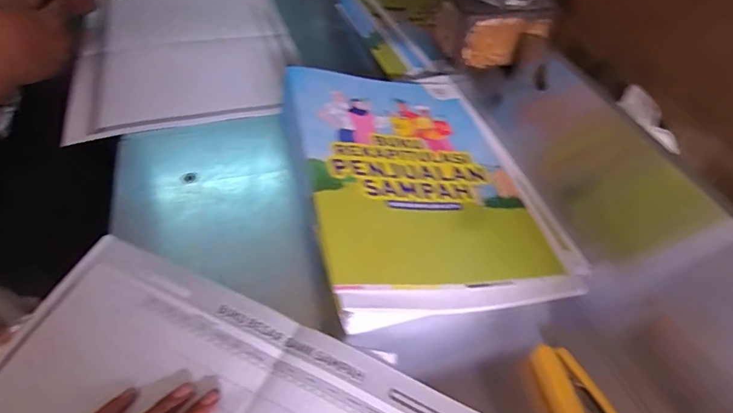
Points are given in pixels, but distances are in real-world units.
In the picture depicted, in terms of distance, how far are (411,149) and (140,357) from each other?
0.319m

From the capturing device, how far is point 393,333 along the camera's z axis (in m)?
0.402

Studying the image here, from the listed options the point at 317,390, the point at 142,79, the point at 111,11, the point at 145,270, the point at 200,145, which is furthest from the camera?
the point at 111,11

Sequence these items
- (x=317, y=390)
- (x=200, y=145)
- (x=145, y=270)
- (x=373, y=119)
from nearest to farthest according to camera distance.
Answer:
(x=317, y=390), (x=145, y=270), (x=373, y=119), (x=200, y=145)

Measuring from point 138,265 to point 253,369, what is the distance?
154 mm

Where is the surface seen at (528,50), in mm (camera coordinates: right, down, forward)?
(167, -161, 452)

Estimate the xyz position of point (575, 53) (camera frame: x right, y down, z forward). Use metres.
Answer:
(0.204, -0.149, 0.426)

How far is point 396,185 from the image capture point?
42.0 cm

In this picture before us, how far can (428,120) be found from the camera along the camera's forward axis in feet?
1.688

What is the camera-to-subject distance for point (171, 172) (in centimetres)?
50.4

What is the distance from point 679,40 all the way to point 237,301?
0.416 m

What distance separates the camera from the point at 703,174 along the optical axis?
0.330 meters

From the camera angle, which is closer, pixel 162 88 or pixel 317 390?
pixel 317 390

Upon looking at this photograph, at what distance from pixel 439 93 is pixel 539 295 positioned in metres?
0.300

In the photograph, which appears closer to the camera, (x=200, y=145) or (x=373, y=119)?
(x=373, y=119)

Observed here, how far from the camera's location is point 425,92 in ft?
1.840

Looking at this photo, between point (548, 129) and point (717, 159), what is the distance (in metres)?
0.197

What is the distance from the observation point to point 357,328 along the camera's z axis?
39.0 centimetres

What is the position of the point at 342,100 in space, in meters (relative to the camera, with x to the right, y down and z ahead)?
(-0.027, -0.119, 0.492)

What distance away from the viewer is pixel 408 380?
365 millimetres

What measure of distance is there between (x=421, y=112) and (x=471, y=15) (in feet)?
0.423

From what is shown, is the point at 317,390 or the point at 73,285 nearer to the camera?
the point at 317,390

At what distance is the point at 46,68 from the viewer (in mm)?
598
